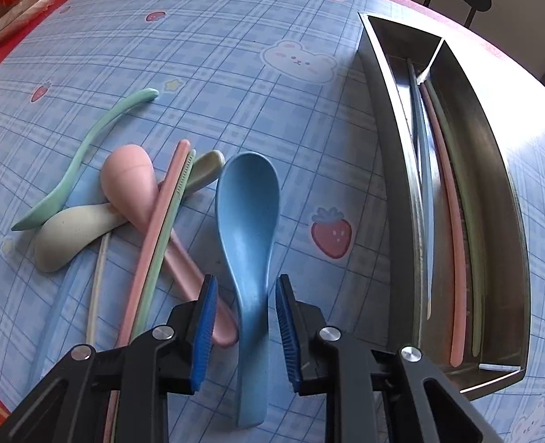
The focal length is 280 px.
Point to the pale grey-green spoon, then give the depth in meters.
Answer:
(77, 236), 0.135 meters

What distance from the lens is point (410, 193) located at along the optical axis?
124mm

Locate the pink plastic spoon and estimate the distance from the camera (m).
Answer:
(139,192), 0.143 m

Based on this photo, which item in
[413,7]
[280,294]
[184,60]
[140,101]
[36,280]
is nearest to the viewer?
[280,294]

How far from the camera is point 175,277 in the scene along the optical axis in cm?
13.9

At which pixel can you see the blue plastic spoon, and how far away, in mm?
[249, 223], 143 mm

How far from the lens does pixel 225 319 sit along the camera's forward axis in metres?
0.127

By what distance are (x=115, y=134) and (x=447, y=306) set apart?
263mm

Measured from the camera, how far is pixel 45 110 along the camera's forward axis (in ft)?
0.608

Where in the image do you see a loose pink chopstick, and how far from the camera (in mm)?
(149, 234), 137 mm

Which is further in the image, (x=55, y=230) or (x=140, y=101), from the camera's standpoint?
(x=140, y=101)

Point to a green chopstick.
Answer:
[472, 236]

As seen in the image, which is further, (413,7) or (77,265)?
(413,7)

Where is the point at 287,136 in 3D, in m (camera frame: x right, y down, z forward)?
(0.011, -0.057, 0.180)

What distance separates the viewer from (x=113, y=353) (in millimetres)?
68

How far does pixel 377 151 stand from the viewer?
7.08 inches

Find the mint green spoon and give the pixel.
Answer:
(68, 182)

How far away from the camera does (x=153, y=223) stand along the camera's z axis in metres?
0.138

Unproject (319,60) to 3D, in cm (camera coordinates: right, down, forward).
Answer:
(4.4, -14.1, 21.0)

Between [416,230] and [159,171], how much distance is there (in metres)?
0.155

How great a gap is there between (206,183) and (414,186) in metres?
0.114

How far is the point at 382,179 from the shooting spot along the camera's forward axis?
0.172 m
